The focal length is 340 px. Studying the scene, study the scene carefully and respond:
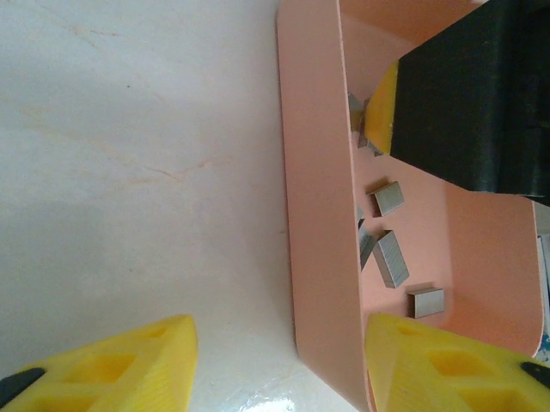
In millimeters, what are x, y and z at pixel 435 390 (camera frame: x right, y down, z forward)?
(27, 31, 56)

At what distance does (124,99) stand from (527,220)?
0.631 feet

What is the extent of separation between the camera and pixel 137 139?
0.109 m

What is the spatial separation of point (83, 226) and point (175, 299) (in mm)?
37

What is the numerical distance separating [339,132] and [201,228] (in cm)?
5.7

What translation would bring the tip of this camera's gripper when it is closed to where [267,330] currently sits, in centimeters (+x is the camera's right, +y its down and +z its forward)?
(-0.5, 1.3, 3.7)

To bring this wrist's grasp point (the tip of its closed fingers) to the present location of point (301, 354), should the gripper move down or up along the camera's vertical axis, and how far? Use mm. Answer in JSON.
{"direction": "down", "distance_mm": 23}

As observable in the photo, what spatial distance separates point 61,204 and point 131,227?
20 mm

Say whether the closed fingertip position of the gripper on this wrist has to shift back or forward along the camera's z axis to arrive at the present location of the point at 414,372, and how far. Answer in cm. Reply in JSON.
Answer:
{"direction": "back", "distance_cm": 3.1}

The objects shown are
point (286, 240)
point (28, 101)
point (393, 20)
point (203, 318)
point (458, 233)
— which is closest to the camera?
point (28, 101)

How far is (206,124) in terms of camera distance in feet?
0.403

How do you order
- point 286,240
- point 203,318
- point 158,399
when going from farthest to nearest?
point 286,240 > point 203,318 > point 158,399

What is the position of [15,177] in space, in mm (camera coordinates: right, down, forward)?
(-71, -8, 91)

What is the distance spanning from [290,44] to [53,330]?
0.408 ft

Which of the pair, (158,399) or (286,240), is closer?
(158,399)

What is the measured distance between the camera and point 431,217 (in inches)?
7.57

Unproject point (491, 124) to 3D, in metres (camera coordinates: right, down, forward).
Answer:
(0.064, -0.024, 0.099)

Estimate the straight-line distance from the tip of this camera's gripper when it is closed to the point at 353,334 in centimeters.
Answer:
2.2

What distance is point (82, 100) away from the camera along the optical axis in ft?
0.333

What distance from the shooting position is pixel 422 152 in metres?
0.116

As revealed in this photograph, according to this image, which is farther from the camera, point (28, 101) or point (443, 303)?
point (443, 303)

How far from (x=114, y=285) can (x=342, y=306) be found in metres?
0.070

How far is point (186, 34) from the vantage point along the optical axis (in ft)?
0.398

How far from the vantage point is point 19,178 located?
0.092 metres

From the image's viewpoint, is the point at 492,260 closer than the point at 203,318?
No

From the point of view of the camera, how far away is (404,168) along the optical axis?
0.597 ft

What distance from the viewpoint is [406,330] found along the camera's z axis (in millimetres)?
79
